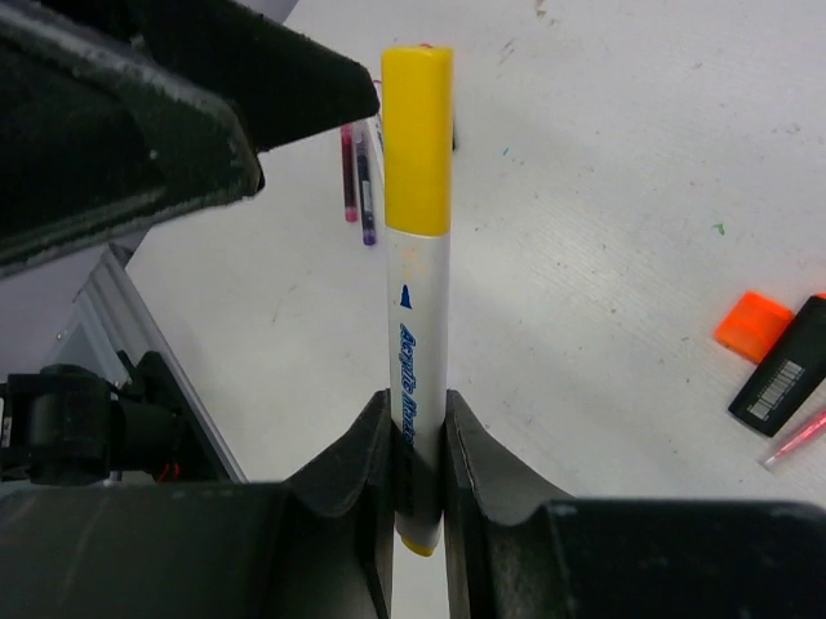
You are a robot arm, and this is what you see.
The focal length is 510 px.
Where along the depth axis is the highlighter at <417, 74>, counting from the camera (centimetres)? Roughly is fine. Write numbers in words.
eight centimetres
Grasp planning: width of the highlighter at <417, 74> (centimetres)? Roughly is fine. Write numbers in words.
one centimetre
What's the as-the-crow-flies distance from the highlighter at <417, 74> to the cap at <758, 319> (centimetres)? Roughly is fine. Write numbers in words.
twenty-six centimetres
